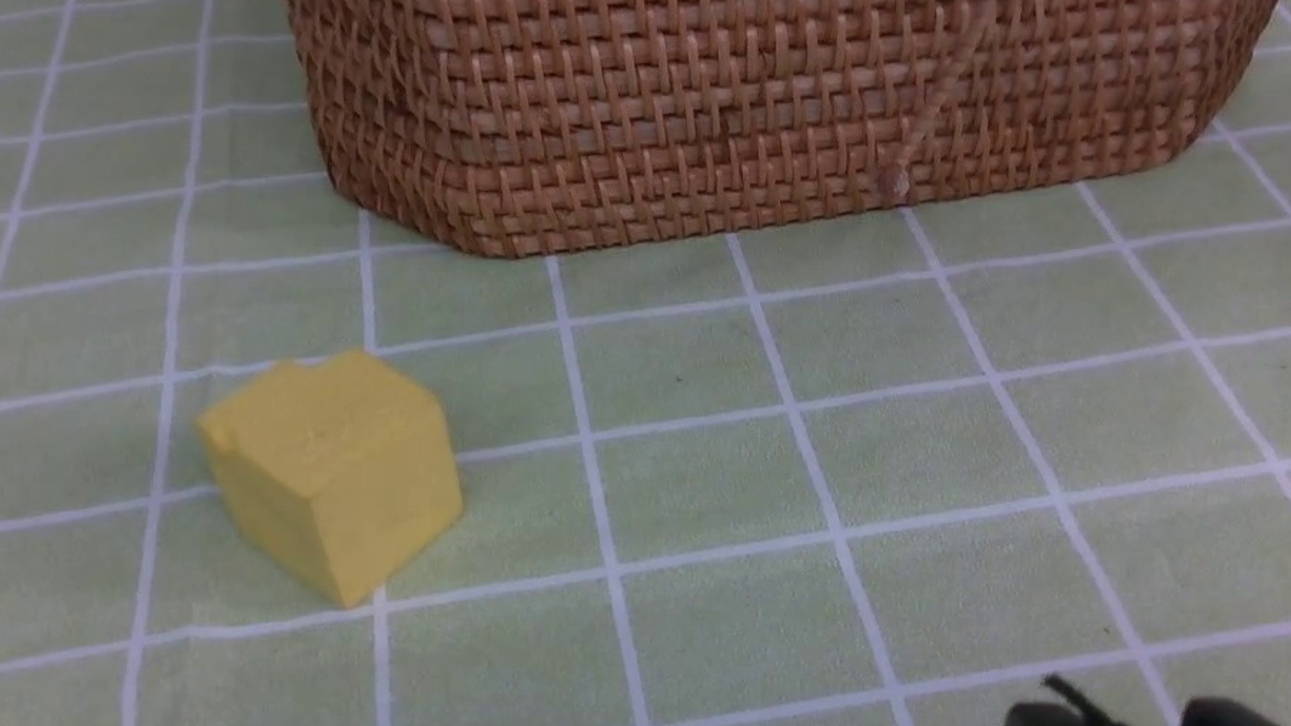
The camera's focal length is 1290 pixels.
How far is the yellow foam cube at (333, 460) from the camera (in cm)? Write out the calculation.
Real size ≈ 4.8 cm
Edge pixels: (261, 375), (415, 556)
Size in the image = sqrt((415 - 261)^2 + (556 - 375)^2) = 238 px
Depth = focal length * real size / size in the image = 1290 * 4.8 / 238 = 26.0 cm
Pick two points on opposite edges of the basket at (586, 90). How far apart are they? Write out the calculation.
Real size ≈ 24.4 cm
Edge pixels: (307, 96), (1227, 96)
Size in the image = 1227 - 307 = 920 px
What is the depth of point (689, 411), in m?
0.30
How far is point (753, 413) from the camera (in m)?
0.29
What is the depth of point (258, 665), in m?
0.26
